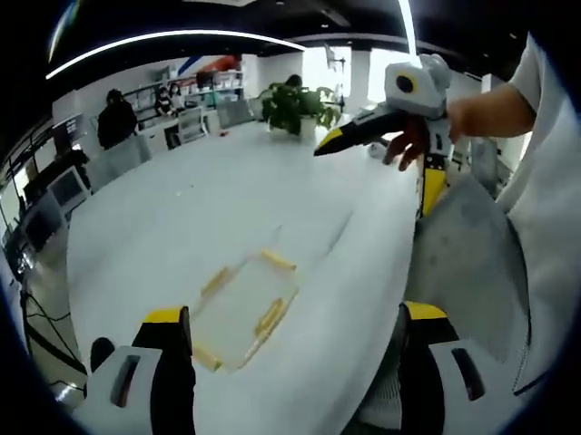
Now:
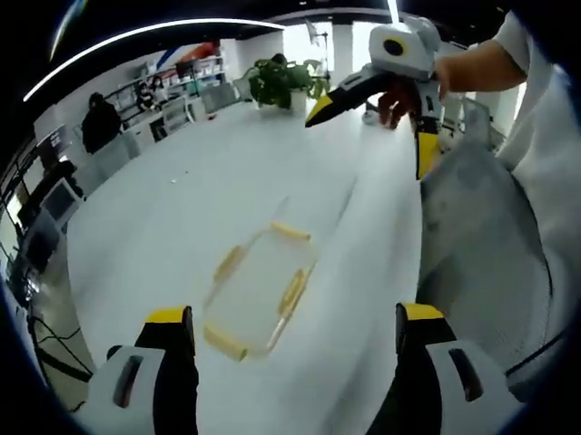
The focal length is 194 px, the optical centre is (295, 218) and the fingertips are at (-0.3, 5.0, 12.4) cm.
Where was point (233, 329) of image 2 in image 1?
[213, 342]
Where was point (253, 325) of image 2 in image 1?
[231, 342]
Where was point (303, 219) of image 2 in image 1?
[293, 249]
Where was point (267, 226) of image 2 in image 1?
[257, 252]
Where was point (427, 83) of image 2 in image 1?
[437, 121]
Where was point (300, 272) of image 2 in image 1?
[280, 300]
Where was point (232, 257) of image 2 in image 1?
[221, 277]
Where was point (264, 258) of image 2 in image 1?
[250, 282]
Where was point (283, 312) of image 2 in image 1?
[259, 334]
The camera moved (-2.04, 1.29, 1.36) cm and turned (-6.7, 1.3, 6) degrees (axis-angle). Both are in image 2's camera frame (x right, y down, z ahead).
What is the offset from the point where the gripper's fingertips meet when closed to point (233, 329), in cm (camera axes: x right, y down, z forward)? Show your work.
Same point in image 1: (213, 342)
Lens distortion: too large to triangulate
Depth by eye ≈ 20.0 cm
Right of the camera ≈ -7.6 cm
Down from the camera ≈ 13.7 cm
From the fingertips = (right, down, depth) − fingertips = (-7.6, 13.7, 20.0) − (-0.3, 5.0, 12.4) = (-7.3, 8.7, 7.6) cm
Would closing now pinch that exact spot? no
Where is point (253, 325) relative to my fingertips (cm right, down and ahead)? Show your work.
Same point in image 1: (231, 342)
Lens distortion: too large to triangulate
Depth by eye ≈ 20.4 cm
Right of the camera ≈ -5.0 cm
Down from the camera ≈ 13.0 cm
From the fingertips = (right, down, depth) − fingertips = (-5.0, 13.0, 20.4) − (-0.3, 5.0, 12.4) = (-4.7, 8.0, 8.0) cm
Would closing now pinch that exact spot? no
